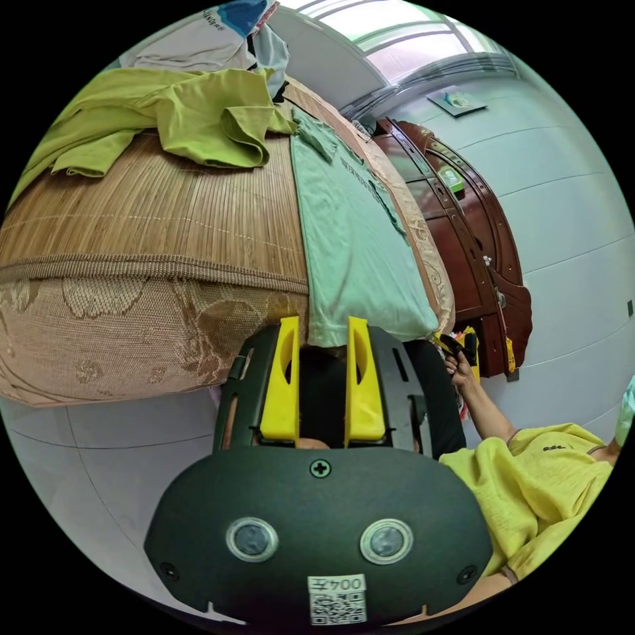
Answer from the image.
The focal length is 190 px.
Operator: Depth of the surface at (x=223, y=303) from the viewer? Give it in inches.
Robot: 6.1 inches
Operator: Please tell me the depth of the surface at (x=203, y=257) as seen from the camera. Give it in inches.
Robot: 5.4 inches
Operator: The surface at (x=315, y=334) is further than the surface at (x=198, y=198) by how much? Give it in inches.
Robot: 3.5 inches
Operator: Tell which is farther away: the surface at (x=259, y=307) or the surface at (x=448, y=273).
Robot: The surface at (x=448, y=273)
